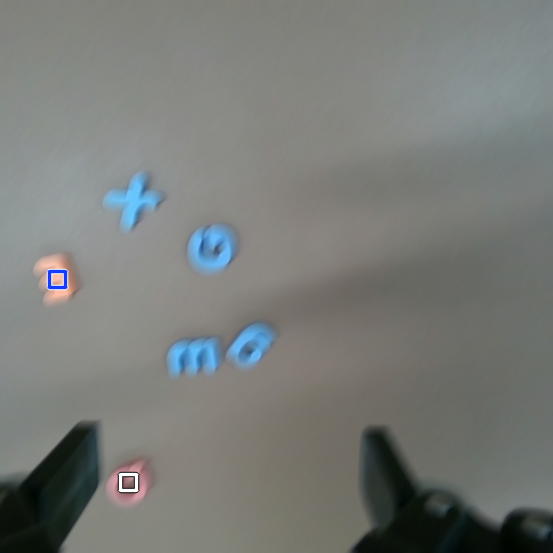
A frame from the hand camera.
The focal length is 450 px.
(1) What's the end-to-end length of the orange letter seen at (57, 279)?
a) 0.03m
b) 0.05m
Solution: a)
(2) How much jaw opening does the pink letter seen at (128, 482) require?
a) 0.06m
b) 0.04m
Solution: b)
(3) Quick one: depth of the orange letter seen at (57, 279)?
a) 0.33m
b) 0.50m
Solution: a)
